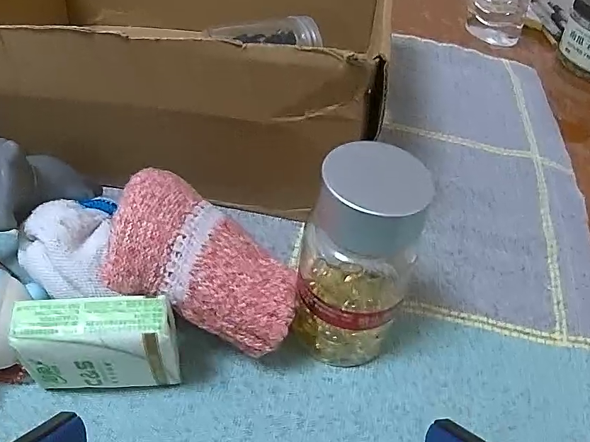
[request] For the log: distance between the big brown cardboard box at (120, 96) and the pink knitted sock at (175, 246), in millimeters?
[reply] 94
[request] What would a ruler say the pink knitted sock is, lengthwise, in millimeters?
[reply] 79
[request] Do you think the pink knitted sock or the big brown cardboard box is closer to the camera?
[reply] pink knitted sock
